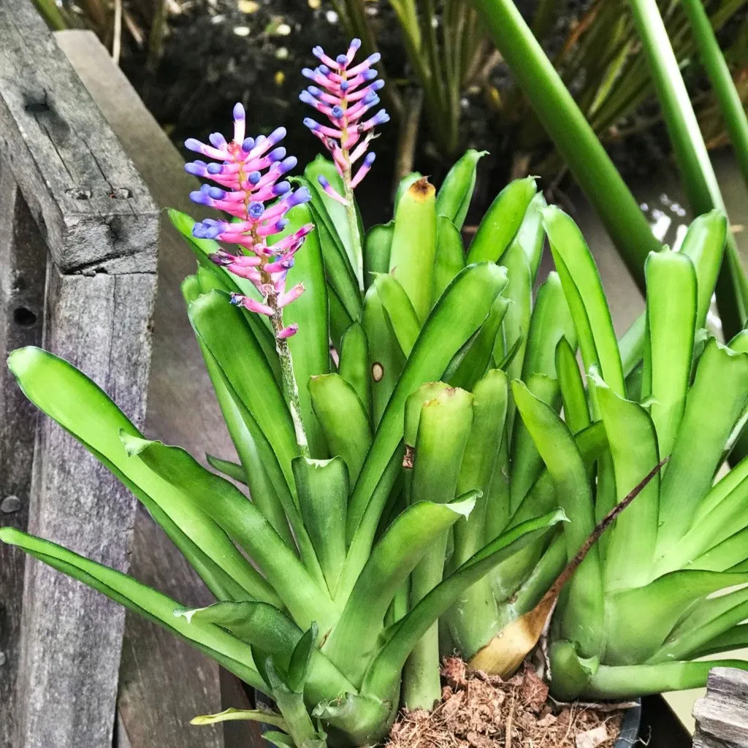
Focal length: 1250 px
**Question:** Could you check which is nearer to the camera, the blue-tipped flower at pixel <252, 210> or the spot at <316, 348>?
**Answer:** The closer one is the blue-tipped flower at pixel <252, 210>.

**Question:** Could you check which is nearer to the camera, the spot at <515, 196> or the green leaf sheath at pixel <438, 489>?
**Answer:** The closer one is the green leaf sheath at pixel <438, 489>.

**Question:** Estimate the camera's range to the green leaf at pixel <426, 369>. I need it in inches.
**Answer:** That's 36.8in.

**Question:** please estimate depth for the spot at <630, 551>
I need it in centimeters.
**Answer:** 97.7cm, roughly.

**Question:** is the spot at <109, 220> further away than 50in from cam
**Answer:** No

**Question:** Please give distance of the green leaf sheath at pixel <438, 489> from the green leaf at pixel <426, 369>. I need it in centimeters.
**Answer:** They're about 9.2cm apart.

